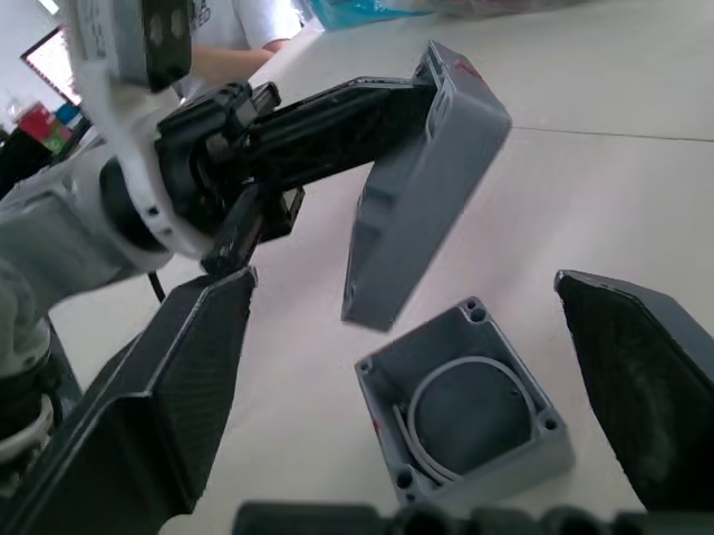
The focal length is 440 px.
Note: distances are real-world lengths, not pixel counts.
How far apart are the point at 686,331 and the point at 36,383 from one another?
28.2 cm

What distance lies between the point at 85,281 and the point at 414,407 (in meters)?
0.16

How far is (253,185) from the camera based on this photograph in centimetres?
16.3

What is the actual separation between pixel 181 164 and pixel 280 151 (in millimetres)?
35

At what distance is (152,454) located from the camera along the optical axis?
63mm

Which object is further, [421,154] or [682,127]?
[682,127]

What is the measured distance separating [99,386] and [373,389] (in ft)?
0.52

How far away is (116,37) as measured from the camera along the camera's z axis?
130 mm

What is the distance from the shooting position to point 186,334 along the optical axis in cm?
6.9

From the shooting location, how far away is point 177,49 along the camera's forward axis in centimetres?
15.2

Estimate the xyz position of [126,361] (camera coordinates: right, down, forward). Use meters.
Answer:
(-0.034, 0.014, 0.064)

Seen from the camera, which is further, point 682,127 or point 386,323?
point 682,127

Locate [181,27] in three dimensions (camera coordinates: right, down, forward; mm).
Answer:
(-61, -83, 151)

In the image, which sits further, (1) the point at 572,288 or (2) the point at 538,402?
(2) the point at 538,402

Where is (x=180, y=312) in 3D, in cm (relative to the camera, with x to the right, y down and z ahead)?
(-3.0, 0.8, 7.4)

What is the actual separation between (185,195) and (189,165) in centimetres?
1.1

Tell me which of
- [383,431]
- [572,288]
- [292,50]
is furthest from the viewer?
[292,50]

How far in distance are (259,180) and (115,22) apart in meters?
0.06

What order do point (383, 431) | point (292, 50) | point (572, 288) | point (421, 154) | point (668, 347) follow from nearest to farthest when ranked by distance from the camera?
1. point (668, 347)
2. point (572, 288)
3. point (421, 154)
4. point (383, 431)
5. point (292, 50)

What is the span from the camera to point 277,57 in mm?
799

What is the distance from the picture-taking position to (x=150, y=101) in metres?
0.15

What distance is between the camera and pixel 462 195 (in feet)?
0.42

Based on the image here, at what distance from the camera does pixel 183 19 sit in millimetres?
153
